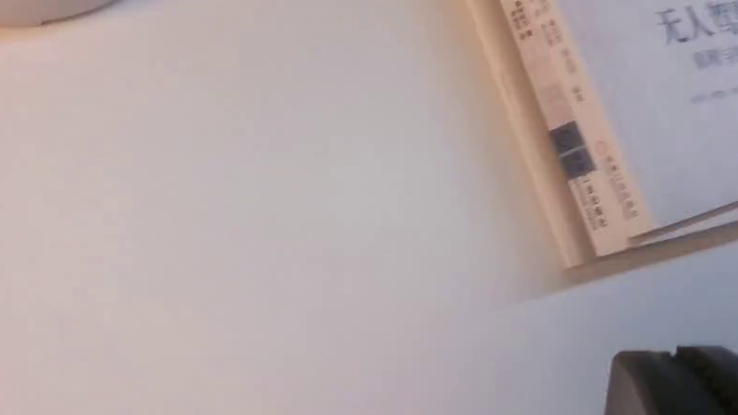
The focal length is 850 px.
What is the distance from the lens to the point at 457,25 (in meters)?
0.38

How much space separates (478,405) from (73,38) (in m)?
0.19

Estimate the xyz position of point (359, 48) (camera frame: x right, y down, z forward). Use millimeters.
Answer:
(-4, -65, 346)

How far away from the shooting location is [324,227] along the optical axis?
30.6cm

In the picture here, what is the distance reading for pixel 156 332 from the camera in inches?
10.24

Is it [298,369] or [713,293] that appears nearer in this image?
[298,369]

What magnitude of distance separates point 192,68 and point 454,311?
13.1 centimetres

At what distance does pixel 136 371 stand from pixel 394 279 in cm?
10.1

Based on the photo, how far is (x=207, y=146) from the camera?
29.4 centimetres

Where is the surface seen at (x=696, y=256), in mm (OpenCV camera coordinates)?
(148, 22, 392)

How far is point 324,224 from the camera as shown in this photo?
0.31m

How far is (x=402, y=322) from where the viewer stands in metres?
0.31

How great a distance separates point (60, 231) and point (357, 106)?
0.13m

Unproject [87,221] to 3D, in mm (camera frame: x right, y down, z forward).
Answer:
(-87, 4, 262)

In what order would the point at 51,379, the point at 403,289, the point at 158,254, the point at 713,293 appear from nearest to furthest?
the point at 51,379, the point at 158,254, the point at 403,289, the point at 713,293

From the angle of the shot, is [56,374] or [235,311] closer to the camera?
[56,374]

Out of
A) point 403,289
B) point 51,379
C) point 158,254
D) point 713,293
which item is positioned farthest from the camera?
point 713,293

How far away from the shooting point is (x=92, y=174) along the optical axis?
0.881ft

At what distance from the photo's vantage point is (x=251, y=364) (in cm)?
27.2

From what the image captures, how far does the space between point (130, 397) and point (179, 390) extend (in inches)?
0.59

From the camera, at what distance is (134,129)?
28.2 centimetres

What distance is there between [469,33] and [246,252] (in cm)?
15.6

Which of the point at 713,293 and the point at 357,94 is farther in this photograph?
the point at 713,293
